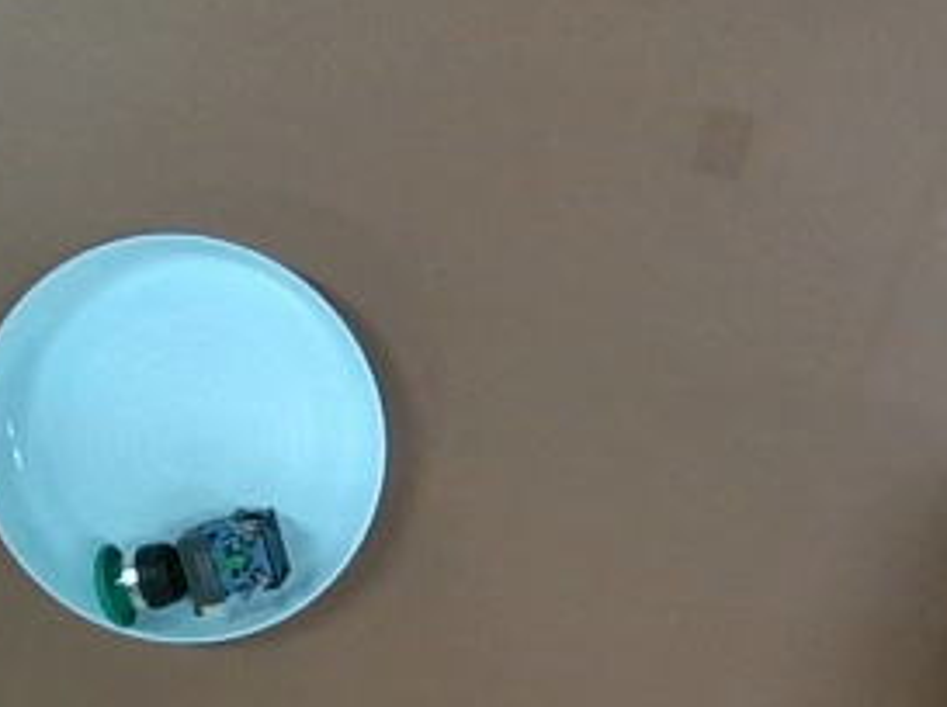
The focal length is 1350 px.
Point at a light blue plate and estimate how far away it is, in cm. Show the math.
Position in the image: (171, 382)
Edge pixels: (178, 237), (178, 642)
Span in the image = 642 - 237 = 405 px
True span ~ 18.5 cm
Depth = focal length * true span / span in the image = 1350 * 18.5 / 405 = 61.7 cm
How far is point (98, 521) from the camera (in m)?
0.622
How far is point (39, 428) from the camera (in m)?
0.617
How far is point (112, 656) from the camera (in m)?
0.635
